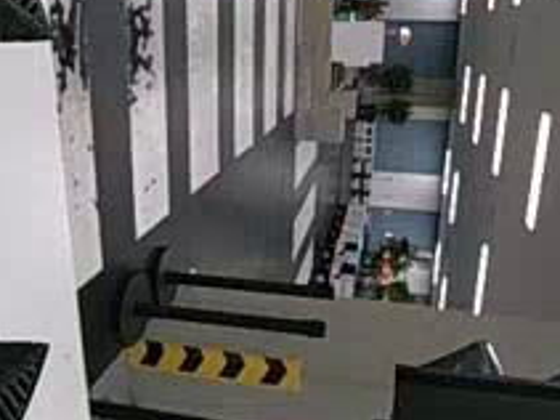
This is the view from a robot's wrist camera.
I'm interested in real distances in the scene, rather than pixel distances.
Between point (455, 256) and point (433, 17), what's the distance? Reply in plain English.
About 20.0 feet.
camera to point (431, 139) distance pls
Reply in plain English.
I'd say 48.2 feet.
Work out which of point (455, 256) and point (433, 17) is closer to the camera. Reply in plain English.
Going with point (455, 256).
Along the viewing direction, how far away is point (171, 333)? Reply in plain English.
Maybe 9.1 feet.
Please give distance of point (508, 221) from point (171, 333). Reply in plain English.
19.4 feet or so.
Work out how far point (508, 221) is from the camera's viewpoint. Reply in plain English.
24.7 feet, roughly.
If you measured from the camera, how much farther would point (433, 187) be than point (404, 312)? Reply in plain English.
That's about 38.5 feet.
